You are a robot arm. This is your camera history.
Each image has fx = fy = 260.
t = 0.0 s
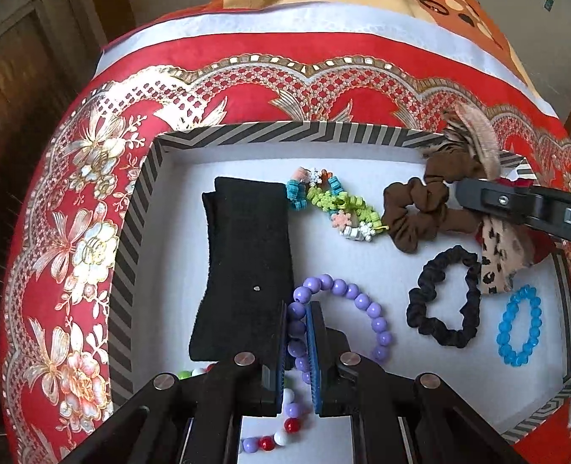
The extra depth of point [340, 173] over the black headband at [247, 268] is 5.9 cm.
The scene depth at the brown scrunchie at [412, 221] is 15.3 cm.
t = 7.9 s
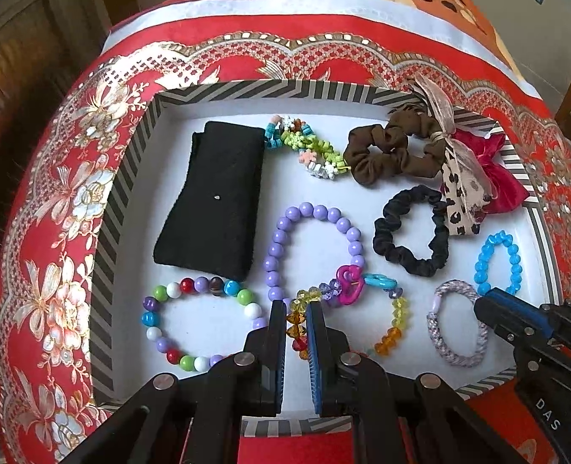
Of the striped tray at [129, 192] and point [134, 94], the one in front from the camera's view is the striped tray at [129, 192].
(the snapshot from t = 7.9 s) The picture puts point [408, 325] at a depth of 14.6 cm.
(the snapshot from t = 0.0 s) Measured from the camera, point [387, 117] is 20.6 cm away.
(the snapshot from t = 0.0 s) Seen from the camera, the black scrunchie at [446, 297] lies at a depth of 15.0 cm.
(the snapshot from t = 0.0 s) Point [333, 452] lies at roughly 11.1 cm from the camera.
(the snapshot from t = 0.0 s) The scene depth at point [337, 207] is 16.2 cm.
